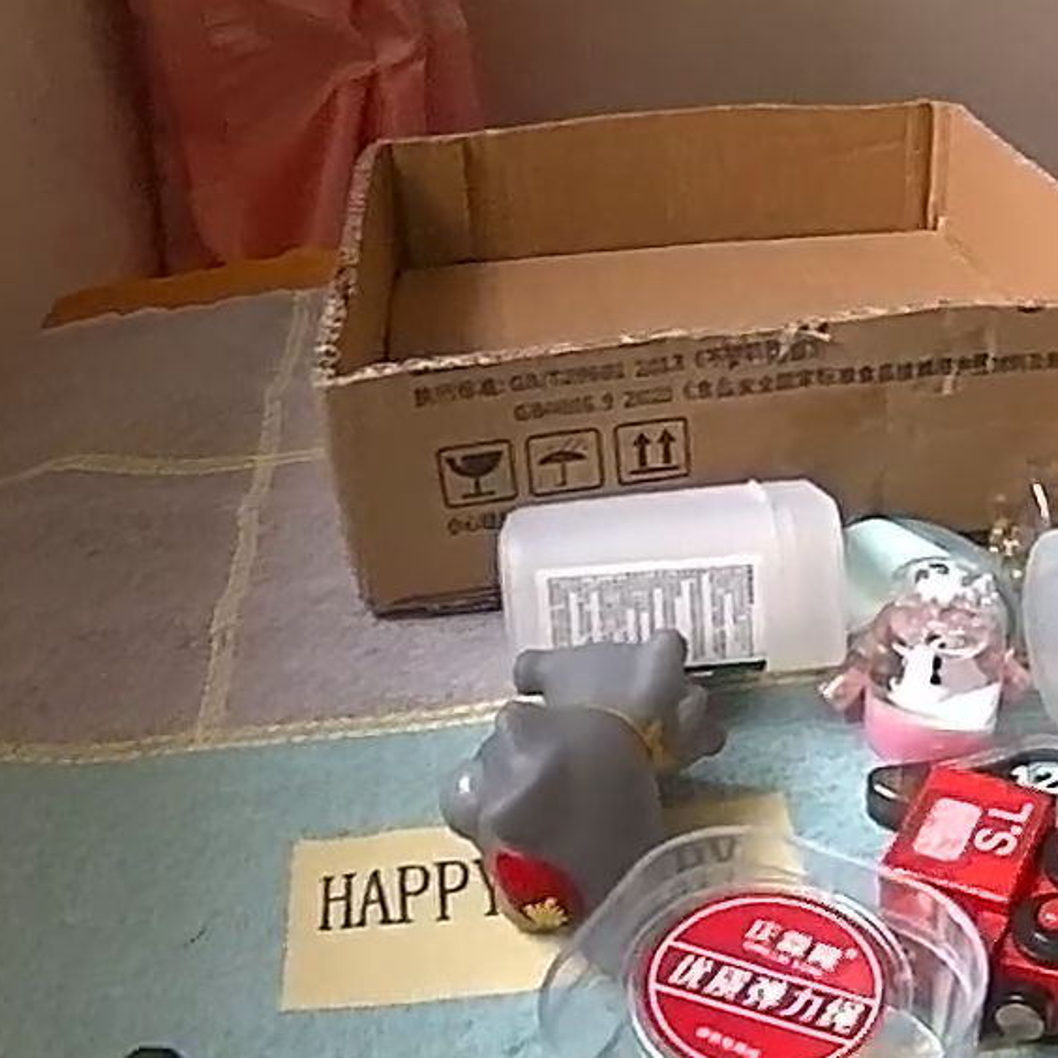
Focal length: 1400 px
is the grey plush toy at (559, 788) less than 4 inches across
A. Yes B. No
A
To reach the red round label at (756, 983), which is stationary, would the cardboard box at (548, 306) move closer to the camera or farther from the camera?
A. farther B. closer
B
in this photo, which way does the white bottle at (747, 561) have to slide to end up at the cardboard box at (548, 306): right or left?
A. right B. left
B
